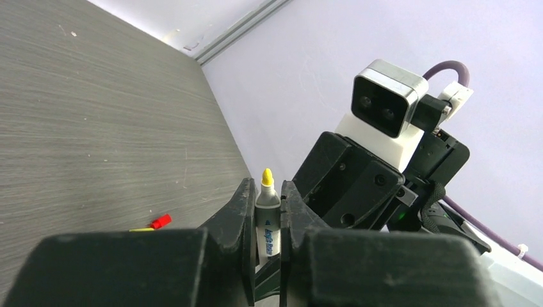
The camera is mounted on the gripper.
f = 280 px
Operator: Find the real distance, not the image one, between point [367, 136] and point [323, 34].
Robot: About 60.7 cm.
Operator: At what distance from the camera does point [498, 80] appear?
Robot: About 58.7 cm.
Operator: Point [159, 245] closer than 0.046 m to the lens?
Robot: Yes.
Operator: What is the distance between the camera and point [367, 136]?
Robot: About 20.1 cm.
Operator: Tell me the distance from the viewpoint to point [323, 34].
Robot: About 72.2 cm.
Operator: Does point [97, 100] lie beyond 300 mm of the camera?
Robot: Yes.
